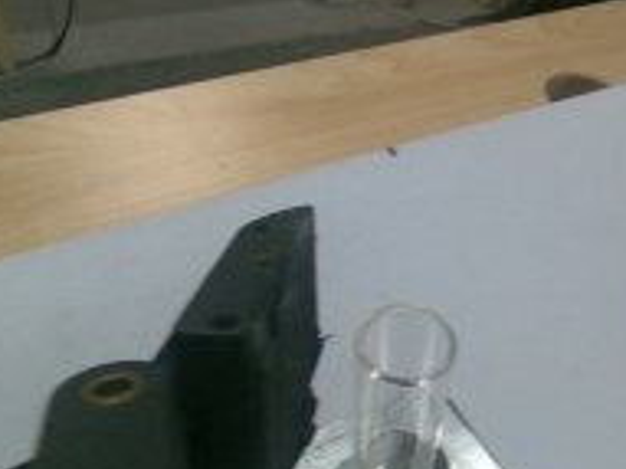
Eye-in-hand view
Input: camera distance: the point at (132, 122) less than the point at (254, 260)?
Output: no
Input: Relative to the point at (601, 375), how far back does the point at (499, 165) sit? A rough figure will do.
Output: 76 mm
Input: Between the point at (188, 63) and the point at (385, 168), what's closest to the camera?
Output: the point at (385, 168)
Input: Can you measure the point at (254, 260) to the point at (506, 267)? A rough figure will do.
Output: 198 mm
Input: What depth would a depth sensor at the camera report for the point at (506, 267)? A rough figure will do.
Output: 270 mm
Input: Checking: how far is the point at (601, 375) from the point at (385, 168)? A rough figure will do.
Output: 124 mm
